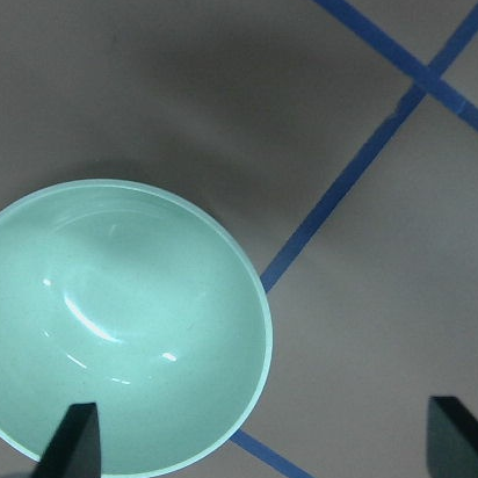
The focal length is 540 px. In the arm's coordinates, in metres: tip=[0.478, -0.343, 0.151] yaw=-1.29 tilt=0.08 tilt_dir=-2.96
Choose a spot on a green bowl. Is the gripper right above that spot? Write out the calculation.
Green bowl: at (102, 291)
Spot straight below the gripper: (246, 294)
Offset right in the picture ≈ -0.078 m
Offset up in the picture ≈ -0.007 m
Picture right, in the arm's axes = (cos(yaw), sin(yaw)) = (cos(-1.29), sin(-1.29)) = (0.277, -0.961)
Picture up, in the arm's axes = (-sin(yaw), cos(yaw)) = (0.961, 0.277)
Move = offset right × picture right + offset up × picture up = -0.078 × (0.277, -0.961) + (-0.007) × (0.961, 0.277) = (-0.028, 0.073) m
Target = tip + move = (0.478, -0.343) + (-0.028, 0.073) = (0.450, -0.270) m
Length of the move = √((-0.028)² + 0.073²) = 0.078 m
Lined up (within 0.02 m)? 0.078 ≥ 0.02, so no
